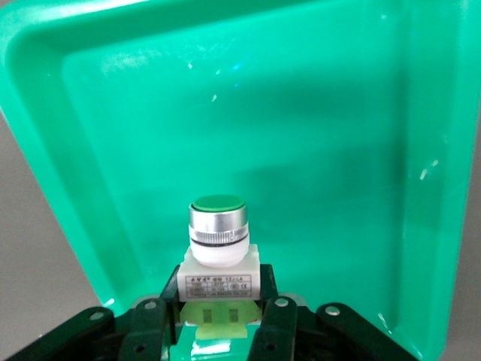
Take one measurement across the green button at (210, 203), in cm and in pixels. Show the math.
Actual span ~ 2.5 cm
Edge pixels: (192, 203), (244, 203)
Span in pixels = 244 - 192 = 52 px
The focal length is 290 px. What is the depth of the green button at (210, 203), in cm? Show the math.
Depth = focal length * actual span / span in pixels = 290 * 2.5 / 52 = 13.9 cm
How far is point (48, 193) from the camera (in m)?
0.19
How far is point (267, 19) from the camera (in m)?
0.17
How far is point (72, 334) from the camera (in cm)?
9.8
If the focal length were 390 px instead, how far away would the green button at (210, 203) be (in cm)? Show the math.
Depth = focal length * actual span / span in pixels = 390 * 2.5 / 52 = 18.8 cm
